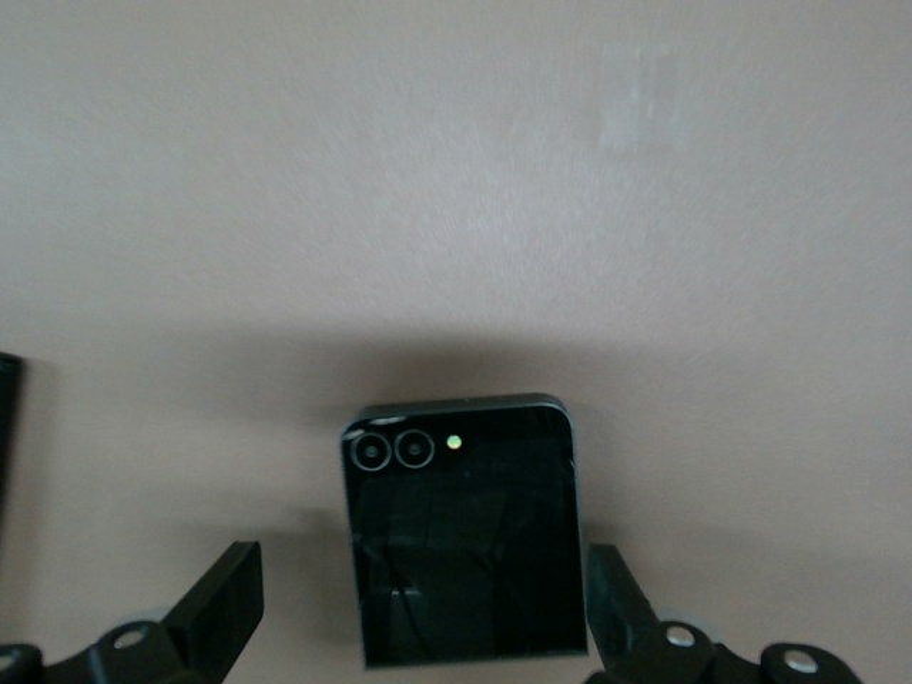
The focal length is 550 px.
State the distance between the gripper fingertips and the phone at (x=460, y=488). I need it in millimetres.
25 millimetres.
